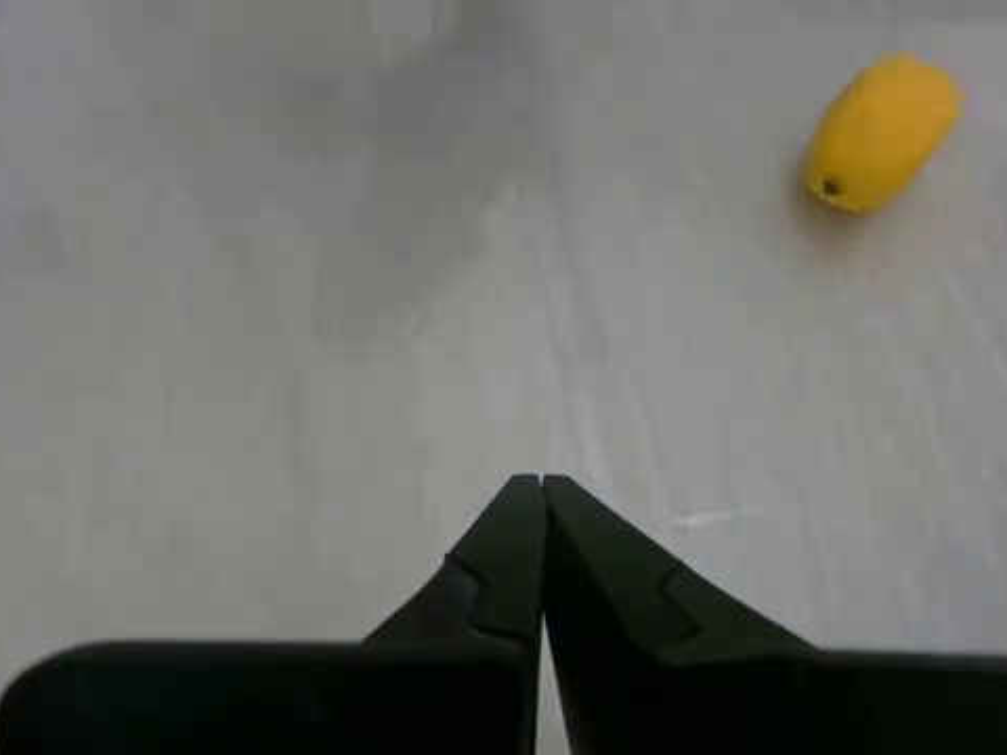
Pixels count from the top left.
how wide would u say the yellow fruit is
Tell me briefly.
Best guess: 4.1 centimetres.
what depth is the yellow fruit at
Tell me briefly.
Looks like 24.8 centimetres.
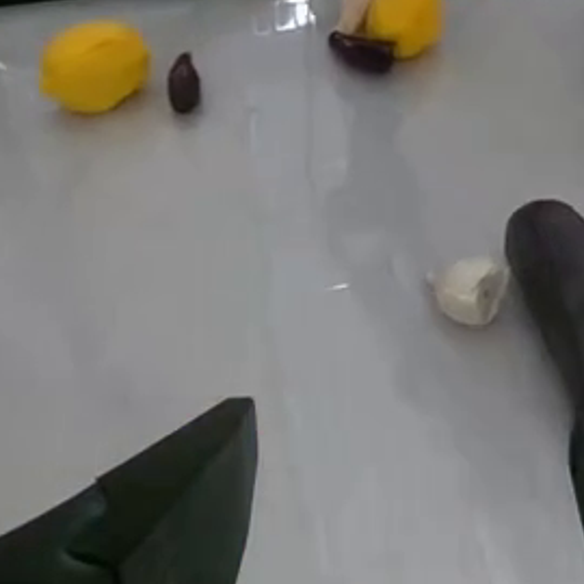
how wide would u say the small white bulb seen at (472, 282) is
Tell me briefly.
Best guess: 3.3 centimetres.
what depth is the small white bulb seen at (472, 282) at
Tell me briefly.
Looks like 31.5 centimetres.
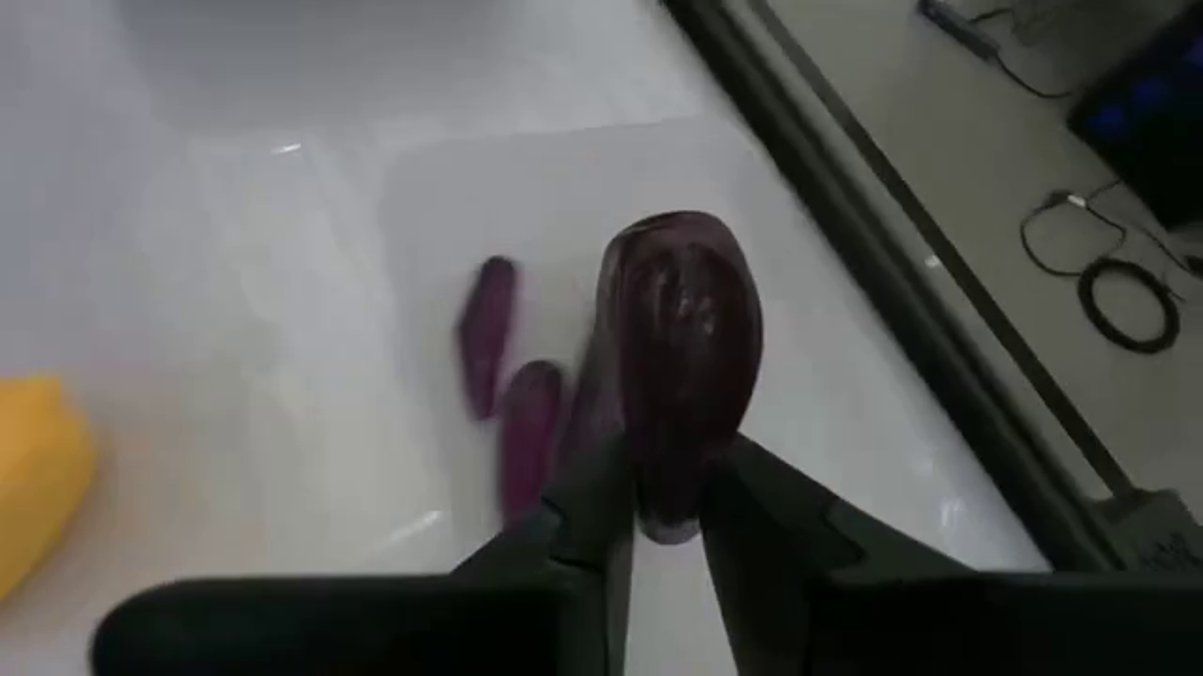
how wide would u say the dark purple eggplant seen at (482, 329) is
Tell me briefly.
Best guess: 1.8 centimetres.
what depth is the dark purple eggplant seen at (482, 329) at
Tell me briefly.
Looks like 21.7 centimetres.
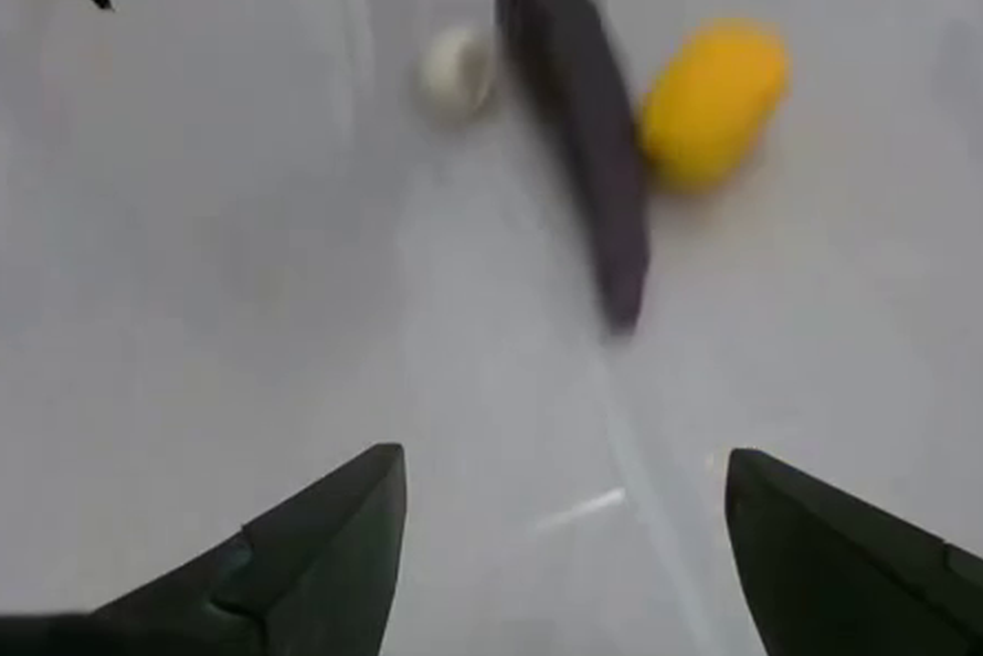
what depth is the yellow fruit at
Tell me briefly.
Looks like 25.4 centimetres.
